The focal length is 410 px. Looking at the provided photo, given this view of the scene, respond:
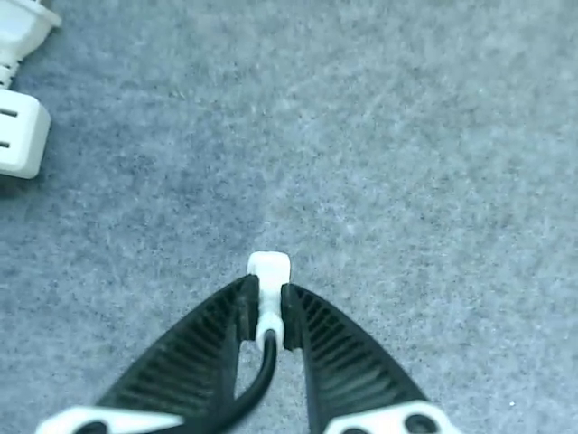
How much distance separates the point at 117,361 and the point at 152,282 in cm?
3.7

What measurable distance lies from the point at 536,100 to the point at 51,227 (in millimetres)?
213

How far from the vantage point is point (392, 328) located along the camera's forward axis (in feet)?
0.578

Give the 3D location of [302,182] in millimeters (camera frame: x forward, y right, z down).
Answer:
(172, 1, -15)

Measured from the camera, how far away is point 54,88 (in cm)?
16.9

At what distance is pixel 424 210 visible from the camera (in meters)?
0.174

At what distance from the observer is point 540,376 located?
17.9 cm

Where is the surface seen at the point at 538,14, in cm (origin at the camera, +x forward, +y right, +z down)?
(17.5, 10.3, -8.7)

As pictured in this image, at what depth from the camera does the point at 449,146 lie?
0.572 ft

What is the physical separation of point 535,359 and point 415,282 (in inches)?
2.50

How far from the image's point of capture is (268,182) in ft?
0.562

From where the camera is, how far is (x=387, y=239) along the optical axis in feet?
0.570

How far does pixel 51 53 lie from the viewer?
16.9cm

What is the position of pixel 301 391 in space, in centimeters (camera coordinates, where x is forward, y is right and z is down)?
(17.6, 0.1, 7.5)

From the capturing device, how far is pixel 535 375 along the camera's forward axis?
17.9cm

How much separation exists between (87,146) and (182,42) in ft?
0.193

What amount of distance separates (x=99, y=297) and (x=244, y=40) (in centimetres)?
12.3
